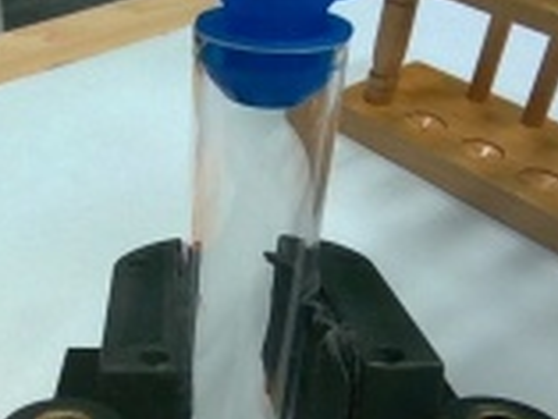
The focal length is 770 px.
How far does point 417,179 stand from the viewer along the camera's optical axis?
1.162 ft

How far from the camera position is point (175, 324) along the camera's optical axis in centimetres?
8.1

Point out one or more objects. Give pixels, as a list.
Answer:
- clear tube [261, 296]

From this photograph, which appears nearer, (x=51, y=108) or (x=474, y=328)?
(x=474, y=328)

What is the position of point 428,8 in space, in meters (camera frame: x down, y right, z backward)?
(-0.126, 0.091, -0.521)

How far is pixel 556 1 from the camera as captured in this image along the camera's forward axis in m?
0.298

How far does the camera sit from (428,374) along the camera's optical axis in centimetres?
7.5

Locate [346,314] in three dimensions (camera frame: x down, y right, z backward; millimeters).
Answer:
(11, 7, -82)

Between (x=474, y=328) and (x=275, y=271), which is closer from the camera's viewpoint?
(x=275, y=271)

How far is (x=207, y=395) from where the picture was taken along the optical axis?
0.081 m

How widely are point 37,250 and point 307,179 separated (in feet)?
0.774

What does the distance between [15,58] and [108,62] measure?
76 mm

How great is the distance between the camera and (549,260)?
316mm

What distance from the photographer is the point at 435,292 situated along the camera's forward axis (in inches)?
11.48

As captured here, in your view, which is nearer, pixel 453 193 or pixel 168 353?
pixel 168 353

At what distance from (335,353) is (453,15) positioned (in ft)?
1.526

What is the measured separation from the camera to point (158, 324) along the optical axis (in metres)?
0.081

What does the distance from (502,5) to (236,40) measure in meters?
0.262
